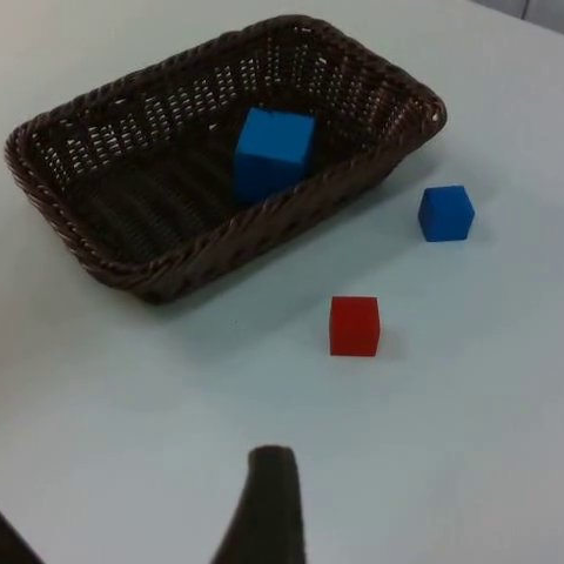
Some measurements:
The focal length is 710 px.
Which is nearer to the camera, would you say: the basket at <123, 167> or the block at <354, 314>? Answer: block
